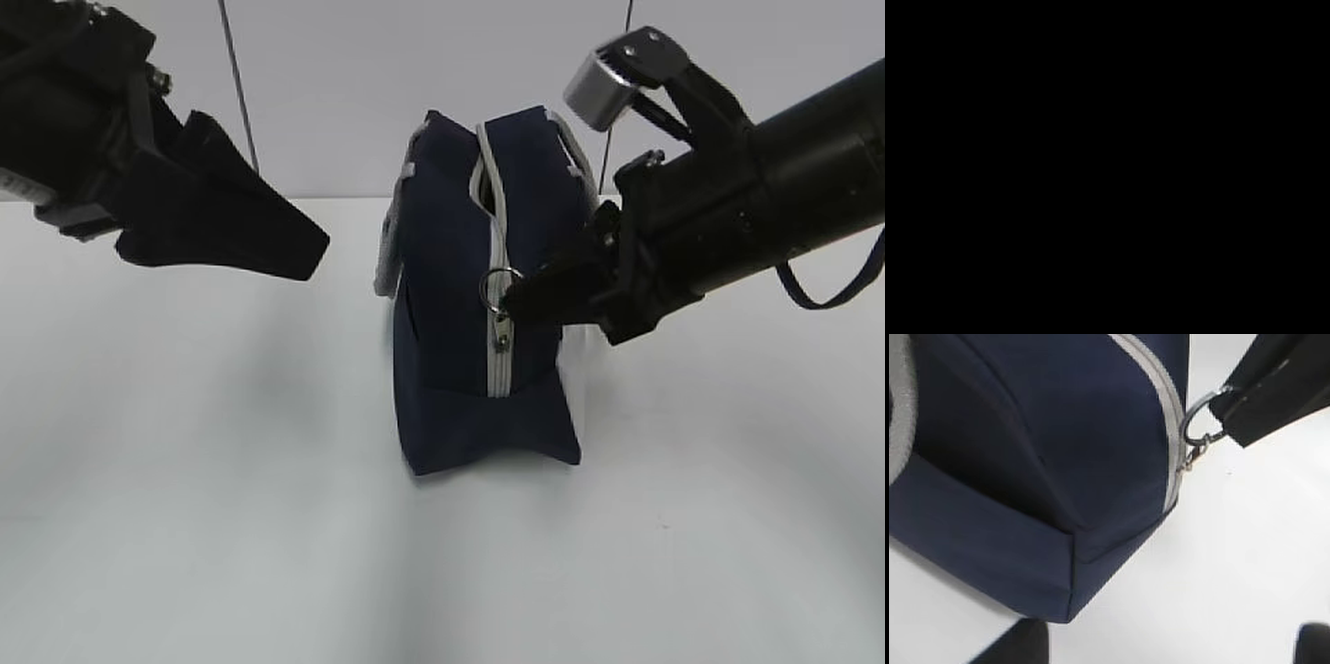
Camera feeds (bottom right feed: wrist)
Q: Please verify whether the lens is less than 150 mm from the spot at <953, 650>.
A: Nope
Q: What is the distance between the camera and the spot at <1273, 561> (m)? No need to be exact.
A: 0.43
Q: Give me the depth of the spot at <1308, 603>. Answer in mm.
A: 419
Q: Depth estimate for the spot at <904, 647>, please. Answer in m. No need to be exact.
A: 0.37
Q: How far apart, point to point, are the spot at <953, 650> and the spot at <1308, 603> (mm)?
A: 240
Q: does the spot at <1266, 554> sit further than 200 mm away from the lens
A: Yep
